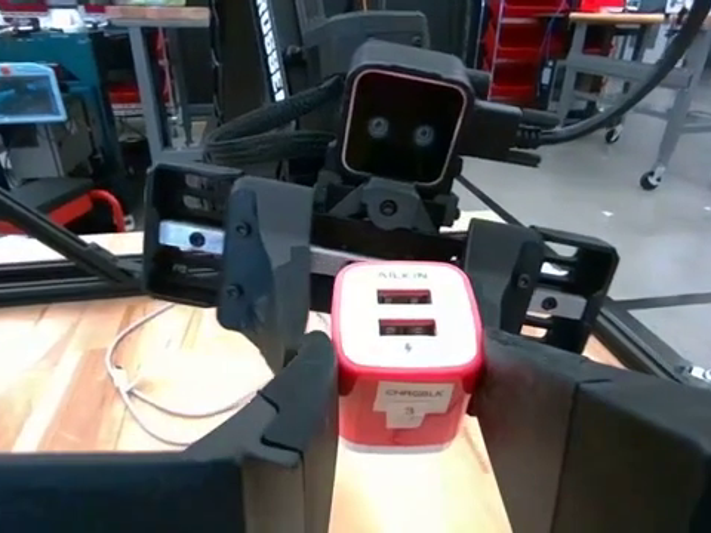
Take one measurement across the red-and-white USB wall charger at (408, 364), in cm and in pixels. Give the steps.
True size ≈ 4.2 cm
Endpoints: (408, 262), (408, 447)
Apparent size = 447 - 262 = 185 px
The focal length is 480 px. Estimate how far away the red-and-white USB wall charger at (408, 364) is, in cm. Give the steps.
Distance = focal length × true size / apparent size = 480 × 4.2 / 185 = 10.9 cm
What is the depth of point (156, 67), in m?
2.225
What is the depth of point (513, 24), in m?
4.110
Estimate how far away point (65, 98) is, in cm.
208.3
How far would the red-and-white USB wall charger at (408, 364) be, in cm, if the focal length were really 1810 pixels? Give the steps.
Distance = focal length × true size / apparent size = 1810 × 4.2 / 185 = 41.1 cm
